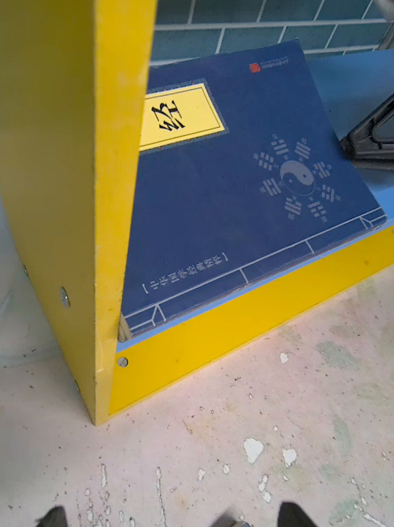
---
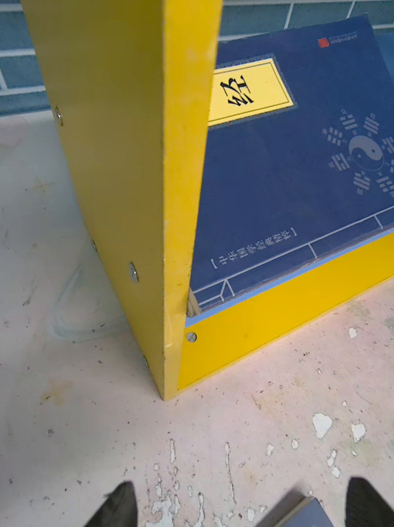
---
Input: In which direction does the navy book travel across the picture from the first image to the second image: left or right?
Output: right
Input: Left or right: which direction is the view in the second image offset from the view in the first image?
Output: left
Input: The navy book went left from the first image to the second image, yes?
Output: no
